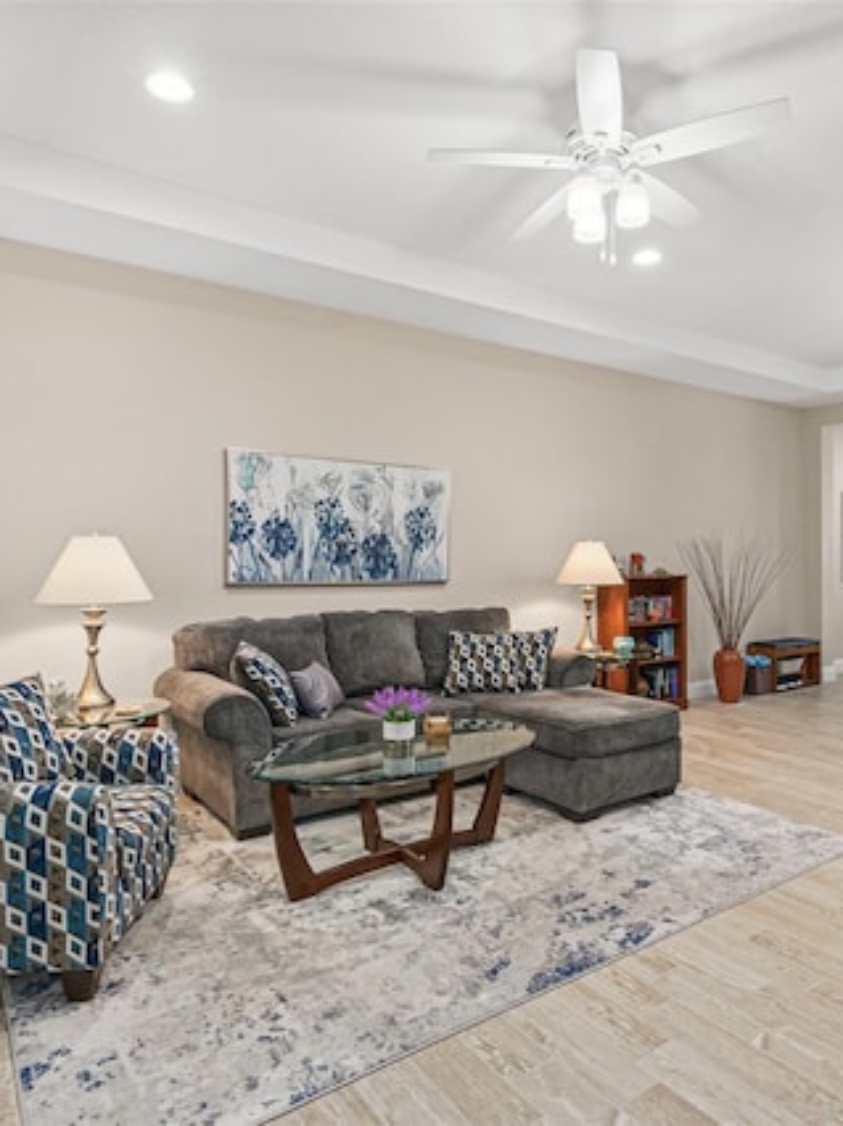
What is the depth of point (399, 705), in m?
3.209
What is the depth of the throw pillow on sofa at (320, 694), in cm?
403.5
